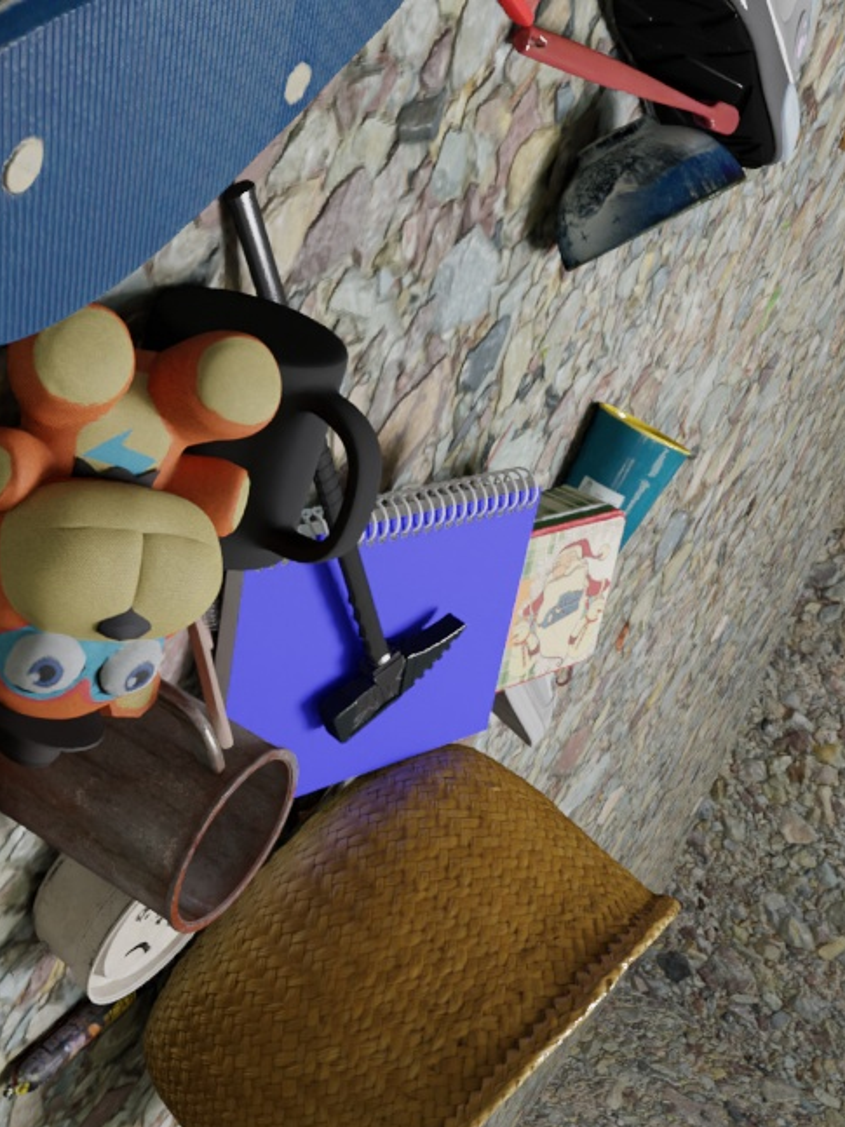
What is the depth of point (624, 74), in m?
0.84
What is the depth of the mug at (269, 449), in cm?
62.4
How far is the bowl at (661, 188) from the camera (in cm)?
92.1
